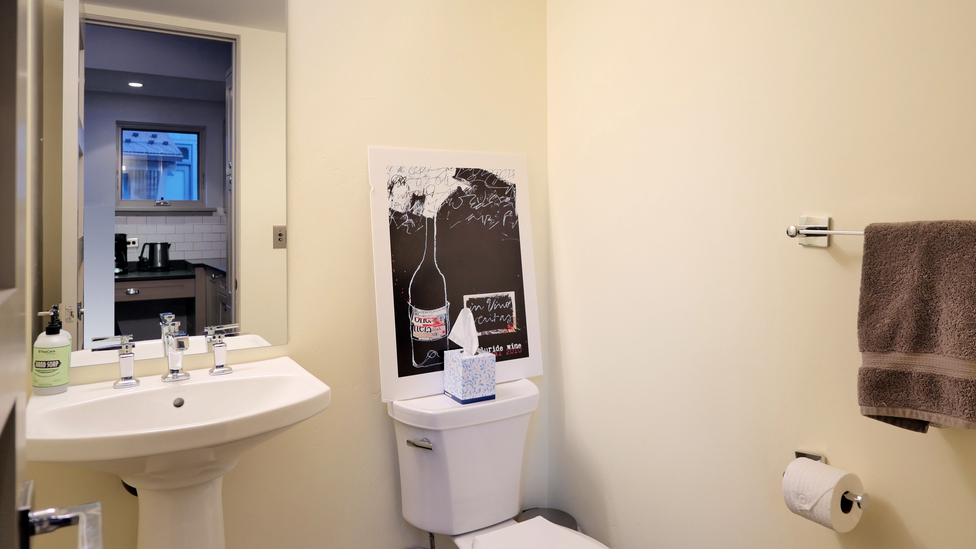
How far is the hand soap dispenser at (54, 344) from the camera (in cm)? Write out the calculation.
Edges: (54, 305), (50, 395)
Real span ≈ 19.6 cm
Span in the image = √((54 - 50)² + (395 - 305)²) = 90 px
Focal length ≈ 570 px
Depth = focal length · real span / span in the image = 570 · 19.6 / 90 = 124.1 cm
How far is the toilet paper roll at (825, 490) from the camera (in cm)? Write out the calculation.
Edges: (783, 473), (868, 506)
Real span ≈ 17.6 cm
Span in the image = √((868 - 783)² + (506 - 473)²) = 91 px
Depth = focal length · real span / span in the image = 570 · 17.6 / 91 = 110.2 cm
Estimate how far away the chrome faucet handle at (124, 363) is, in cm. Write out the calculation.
Edges: (113, 336), (120, 388)
Real span ≈ 12.4 cm
Span in the image = √((120 - 113)² + (388 - 336)²) = 52 px
Depth = focal length · real span / span in the image = 570 · 12.4 / 52 = 135.9 cm
